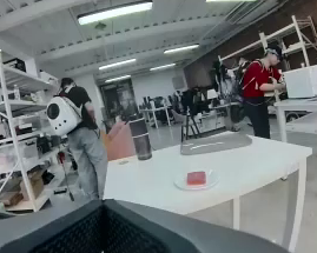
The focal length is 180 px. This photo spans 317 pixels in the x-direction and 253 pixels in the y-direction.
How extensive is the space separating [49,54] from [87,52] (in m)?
0.99

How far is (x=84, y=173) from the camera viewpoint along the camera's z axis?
1953 millimetres

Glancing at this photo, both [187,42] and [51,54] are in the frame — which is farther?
[187,42]

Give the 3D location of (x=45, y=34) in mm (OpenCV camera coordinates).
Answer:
(-2146, -1839, 2759)

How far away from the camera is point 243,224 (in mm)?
1329

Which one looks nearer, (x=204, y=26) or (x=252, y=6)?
(x=252, y=6)

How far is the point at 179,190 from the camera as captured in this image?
59.6cm

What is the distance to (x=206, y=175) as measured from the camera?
2.119 feet

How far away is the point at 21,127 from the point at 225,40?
607.7 cm

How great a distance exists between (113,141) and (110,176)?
1451mm

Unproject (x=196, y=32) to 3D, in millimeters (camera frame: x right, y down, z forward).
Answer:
(1204, -2695, 4946)

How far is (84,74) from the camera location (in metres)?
4.55

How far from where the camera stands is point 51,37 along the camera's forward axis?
9.708ft

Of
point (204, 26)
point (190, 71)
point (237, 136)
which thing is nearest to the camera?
point (237, 136)

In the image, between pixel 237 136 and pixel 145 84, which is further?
pixel 145 84

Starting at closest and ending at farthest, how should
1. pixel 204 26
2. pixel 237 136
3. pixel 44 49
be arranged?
pixel 237 136 < pixel 44 49 < pixel 204 26

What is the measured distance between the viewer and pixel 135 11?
96.35 inches

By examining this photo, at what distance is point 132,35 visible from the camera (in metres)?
4.01

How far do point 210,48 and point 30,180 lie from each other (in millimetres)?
5945

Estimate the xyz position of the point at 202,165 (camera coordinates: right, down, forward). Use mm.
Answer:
(184, 161, 765)

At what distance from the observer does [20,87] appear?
2438mm

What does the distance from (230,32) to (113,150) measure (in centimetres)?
528.6

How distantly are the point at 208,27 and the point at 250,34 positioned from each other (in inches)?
47.37
